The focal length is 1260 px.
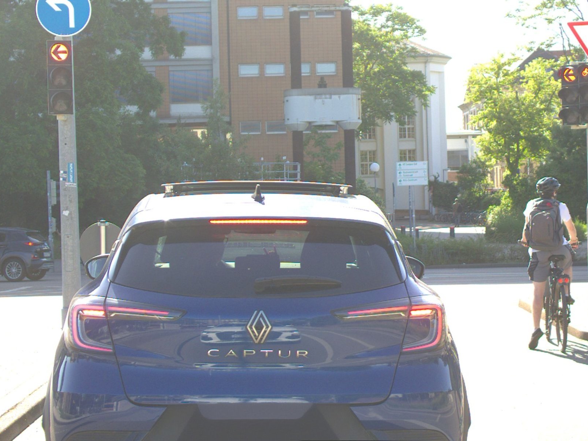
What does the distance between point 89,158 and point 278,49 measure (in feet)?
70.7

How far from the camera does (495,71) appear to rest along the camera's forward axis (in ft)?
258

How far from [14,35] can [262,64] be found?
31.5 metres

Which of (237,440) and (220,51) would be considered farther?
(220,51)

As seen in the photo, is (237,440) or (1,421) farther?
(1,421)

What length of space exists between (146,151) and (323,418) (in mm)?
57207

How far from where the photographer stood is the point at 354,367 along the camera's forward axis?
4882 mm

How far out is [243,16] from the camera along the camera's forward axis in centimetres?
7941

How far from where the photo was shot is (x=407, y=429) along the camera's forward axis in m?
4.89

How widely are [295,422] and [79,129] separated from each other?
48.8 m

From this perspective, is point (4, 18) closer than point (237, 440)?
No

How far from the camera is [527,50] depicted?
229ft

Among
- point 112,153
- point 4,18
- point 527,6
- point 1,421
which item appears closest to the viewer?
point 1,421

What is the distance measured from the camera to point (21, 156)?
5072 cm

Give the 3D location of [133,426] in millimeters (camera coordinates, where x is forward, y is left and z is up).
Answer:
(4869, 619, -791)

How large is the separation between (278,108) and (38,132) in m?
29.4

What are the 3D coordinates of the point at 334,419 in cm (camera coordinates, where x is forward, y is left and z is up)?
(490, -16, -77)

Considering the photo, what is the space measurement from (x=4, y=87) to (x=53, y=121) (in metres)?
2.83

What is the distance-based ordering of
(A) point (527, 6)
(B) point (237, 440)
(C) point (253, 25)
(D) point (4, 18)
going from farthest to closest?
1. (C) point (253, 25)
2. (A) point (527, 6)
3. (D) point (4, 18)
4. (B) point (237, 440)

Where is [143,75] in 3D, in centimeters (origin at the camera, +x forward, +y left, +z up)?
(5490, 655, 628)

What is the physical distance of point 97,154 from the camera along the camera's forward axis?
6199cm

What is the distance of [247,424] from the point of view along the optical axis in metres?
4.91

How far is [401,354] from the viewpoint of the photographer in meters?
4.95
